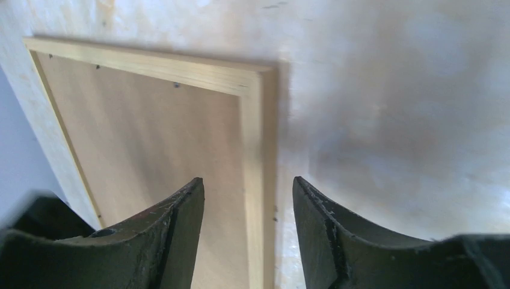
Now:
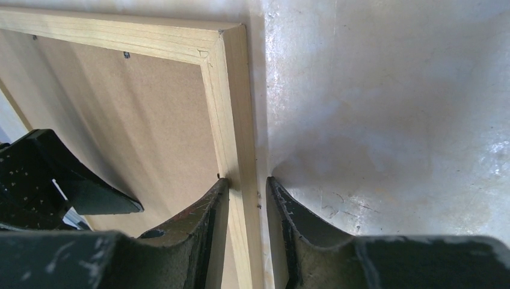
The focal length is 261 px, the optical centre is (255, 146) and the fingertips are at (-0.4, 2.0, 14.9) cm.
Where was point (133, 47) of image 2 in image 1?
[185, 80]
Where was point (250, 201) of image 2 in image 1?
[268, 213]
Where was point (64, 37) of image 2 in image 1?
[127, 68]
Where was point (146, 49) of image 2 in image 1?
[195, 81]
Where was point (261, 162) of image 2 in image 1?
[280, 178]
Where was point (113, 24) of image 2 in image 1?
[171, 61]
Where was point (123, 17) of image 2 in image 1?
[180, 56]
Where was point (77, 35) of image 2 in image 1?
[138, 67]
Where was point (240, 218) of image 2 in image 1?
[259, 229]
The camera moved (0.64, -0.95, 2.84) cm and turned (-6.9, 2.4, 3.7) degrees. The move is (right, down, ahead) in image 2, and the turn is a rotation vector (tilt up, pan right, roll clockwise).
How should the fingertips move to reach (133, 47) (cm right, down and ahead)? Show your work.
In image 1: (185, 80)
Lens distortion: small
Without the rotation = (185, 80) rotated by (6.9, -2.4, -3.7) degrees = (165, 50)
Shift in x = 165 − 133 = 32 px
Pixels from centre = 165 − 255 = -90 px
Depth = (focal length × move right − pixels from centre × move ahead) ÷ shift = (261 × 0.64 − (-90) × 2.84) ÷ 32 = (167.04 − (-255.6)) ÷ 32 = 422.64 ÷ 32 = 13.2 cm
Right of the camera = (x − centre x) × depth ÷ focal length = (133 − 255) × 13.2 ÷ 261 = -6.2 cm
Down from the camera = (y − centre y) × depth ÷ focal length = (47 − 146) × 13.2 ÷ 261 = -5.0 cm
From the fingertips = (right, down, depth) − fingertips = (-6.2, -5.0, 13.2) − (-0.4, 2.0, 14.9) = (-5.8, -7.0, -1.7) cm
Between the fingers? no
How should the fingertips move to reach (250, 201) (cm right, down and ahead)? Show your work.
In image 1: (268, 213)
Lens distortion: small
Without the rotation = (268, 213) rotated by (6.9, -2.4, -3.7) degrees = (260, 180)
Shift in y = 180 − 201 = -21 px
Pixels from centre = 180 − 146 = 34 px
Depth = (focal length × move down − pixels from centre × move ahead) ÷ shift = (261 × (-0.95) − 34 × 2.84) ÷ (-21) = (-247.95 − 96.56) ÷ (-21) = -344.51 ÷ (-21) = 16.4 cm
Right of the camera = (x − centre x) × depth ÷ focal length = (250 − 255) × 16.4 ÷ 261 = -0.3 cm
Down from the camera = (y − centre y) × depth ÷ focal length = (201 − 146) × 16.4 ÷ 261 = 3.5 cm
From the fingertips = (right, down, depth) − fingertips = (-0.3, 3.5, 16.4) − (-0.4, 2.0, 14.9) = (0.1, 1.5, 1.5) cm
Between the fingers? no
